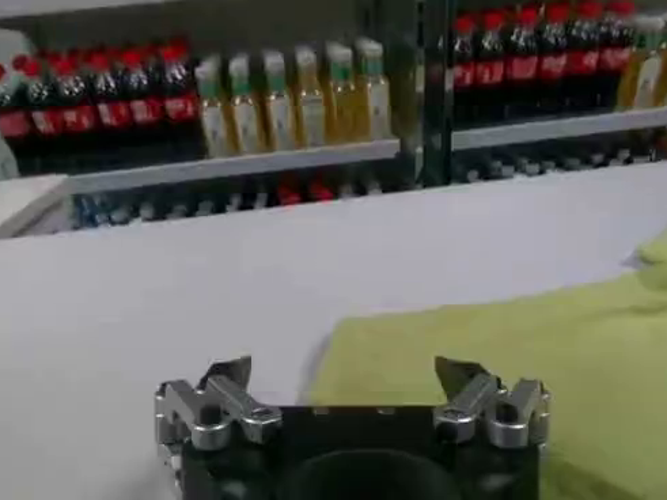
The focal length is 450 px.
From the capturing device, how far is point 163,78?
931mm

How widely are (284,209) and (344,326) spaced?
0.233m

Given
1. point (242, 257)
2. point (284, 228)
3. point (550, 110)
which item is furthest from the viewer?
point (550, 110)

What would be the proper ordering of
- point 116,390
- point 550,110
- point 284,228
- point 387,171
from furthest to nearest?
point 387,171 → point 550,110 → point 284,228 → point 116,390

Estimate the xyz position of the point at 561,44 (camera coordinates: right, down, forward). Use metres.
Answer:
(0.499, -0.451, 1.000)

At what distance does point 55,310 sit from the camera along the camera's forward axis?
1.169ft

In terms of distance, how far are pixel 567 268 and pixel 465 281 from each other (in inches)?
3.29

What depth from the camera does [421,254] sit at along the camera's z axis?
0.399 metres

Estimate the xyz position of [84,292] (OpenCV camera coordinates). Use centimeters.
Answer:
(-21.6, 3.7, 38.0)

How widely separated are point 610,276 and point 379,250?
183 mm

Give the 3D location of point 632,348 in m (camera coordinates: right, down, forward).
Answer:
(0.182, 0.060, 0.277)

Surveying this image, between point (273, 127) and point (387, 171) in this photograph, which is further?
point (387, 171)

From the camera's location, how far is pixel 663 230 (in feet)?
1.343

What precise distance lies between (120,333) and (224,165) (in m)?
0.709

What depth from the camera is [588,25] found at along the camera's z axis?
99.7 cm

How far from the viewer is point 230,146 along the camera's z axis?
39.14 inches

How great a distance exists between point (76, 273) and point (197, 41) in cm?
96.4

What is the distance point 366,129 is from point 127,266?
72.2cm

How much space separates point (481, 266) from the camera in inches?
14.70

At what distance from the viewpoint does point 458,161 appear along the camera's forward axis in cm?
126.1

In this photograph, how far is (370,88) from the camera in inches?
38.91

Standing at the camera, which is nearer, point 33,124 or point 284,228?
point 284,228

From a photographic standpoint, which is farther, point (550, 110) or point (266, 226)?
point (550, 110)
